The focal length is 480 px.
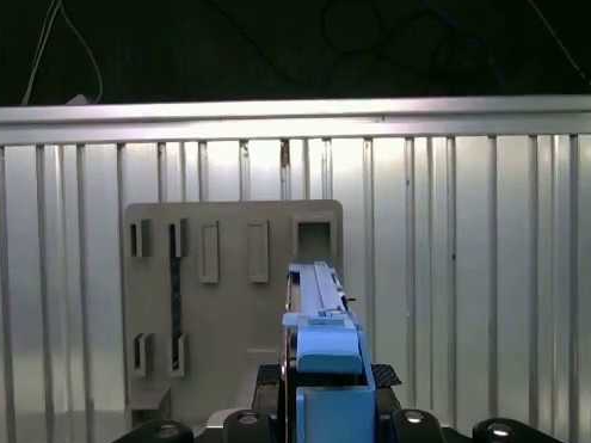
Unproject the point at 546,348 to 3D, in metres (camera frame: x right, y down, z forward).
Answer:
(0.245, 0.123, 0.466)

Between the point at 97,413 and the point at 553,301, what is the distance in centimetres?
46.2

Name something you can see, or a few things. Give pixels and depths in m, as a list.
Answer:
- grey fixture [232,295]: 0.456 m

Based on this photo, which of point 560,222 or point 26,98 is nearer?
point 560,222

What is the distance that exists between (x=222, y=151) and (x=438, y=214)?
218 mm

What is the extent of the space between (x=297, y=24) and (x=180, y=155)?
0.944 m

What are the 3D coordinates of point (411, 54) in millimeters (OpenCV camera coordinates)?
(314, -453, 1268)

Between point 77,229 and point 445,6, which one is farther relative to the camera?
point 445,6

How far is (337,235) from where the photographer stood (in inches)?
17.91

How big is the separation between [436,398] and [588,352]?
0.507ft

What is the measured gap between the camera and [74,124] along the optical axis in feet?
1.497

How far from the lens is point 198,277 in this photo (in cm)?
44.6

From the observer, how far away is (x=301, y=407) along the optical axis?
0.126 metres

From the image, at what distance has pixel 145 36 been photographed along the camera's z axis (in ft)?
4.196

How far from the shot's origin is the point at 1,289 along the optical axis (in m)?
0.466

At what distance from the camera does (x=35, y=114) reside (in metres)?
0.454

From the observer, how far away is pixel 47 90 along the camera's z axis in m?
1.293
